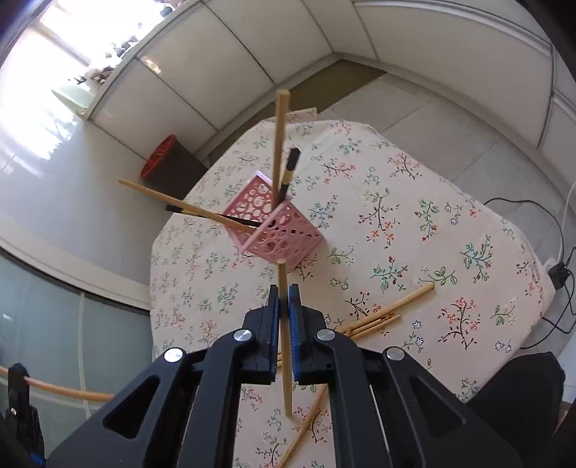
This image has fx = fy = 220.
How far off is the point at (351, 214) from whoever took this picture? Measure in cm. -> Around 29.0 cm
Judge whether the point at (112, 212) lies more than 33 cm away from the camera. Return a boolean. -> True
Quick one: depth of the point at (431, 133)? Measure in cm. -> Around 53.4 cm
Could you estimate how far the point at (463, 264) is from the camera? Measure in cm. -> Around 18.6 cm
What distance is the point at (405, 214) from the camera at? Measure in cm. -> Around 24.8 cm
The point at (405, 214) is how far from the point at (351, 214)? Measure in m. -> Around 0.073 m
